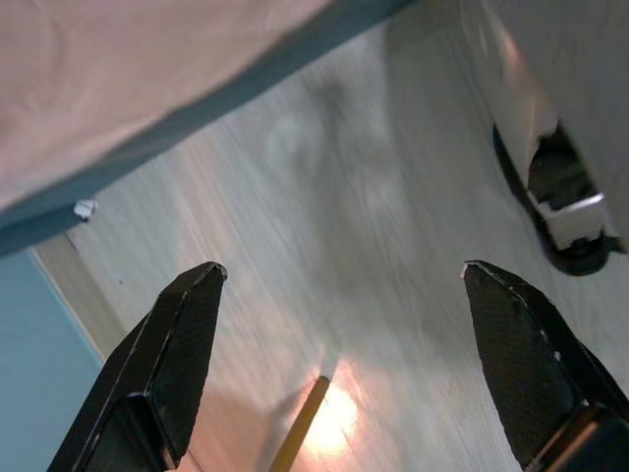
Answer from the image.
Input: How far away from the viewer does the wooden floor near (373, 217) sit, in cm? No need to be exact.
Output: 53
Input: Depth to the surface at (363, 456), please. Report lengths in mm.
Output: 671
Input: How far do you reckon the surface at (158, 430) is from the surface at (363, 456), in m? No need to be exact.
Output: 0.70
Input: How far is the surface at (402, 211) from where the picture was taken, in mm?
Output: 513
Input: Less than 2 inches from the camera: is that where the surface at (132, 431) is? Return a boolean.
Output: false
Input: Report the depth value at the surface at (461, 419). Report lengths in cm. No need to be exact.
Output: 57
